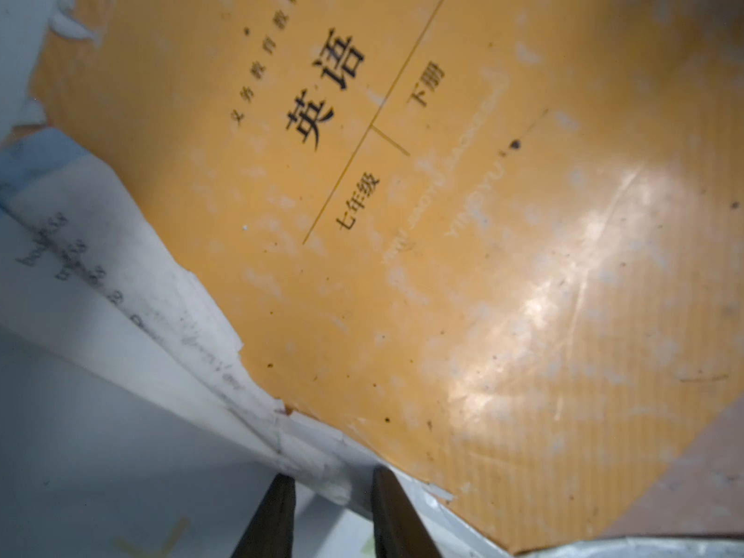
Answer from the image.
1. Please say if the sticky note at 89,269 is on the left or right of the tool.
left
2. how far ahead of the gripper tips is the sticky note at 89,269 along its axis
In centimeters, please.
~1.1 centimeters
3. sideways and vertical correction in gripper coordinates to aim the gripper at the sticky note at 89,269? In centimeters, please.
left 6.4 centimeters and up 5.5 centimeters
